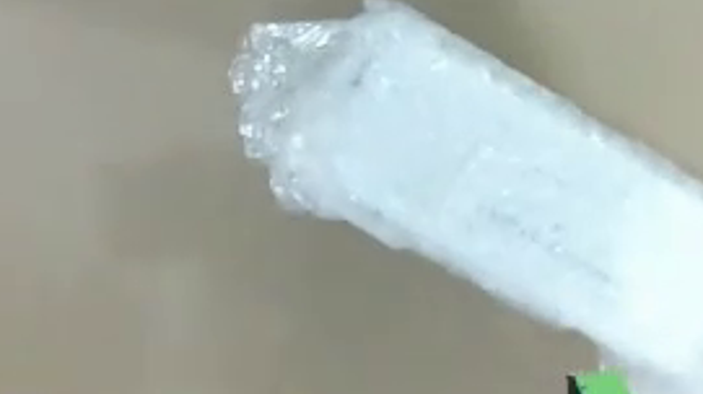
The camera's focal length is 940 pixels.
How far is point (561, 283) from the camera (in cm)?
25.6
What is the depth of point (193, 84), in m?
0.34
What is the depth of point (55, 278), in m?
0.35
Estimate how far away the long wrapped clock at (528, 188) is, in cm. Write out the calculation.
Physical size ≈ 5.7 cm
Edge pixels: (471, 282), (578, 107)
Size in the image = sqrt((578 - 471)^2 + (282 - 107)^2) = 205 px
Depth = focal length * physical size / size in the image = 940 * 5.7 / 205 = 26.1 cm
